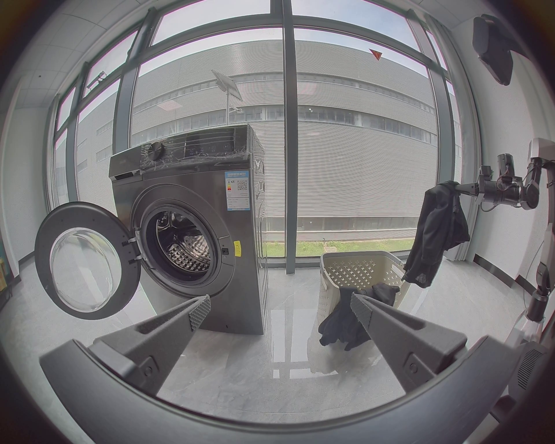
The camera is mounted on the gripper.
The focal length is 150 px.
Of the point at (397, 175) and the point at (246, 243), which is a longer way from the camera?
I think the point at (397, 175).
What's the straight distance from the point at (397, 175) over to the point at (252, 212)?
I get 1.246 metres.
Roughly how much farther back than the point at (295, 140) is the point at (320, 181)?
0.212 metres.
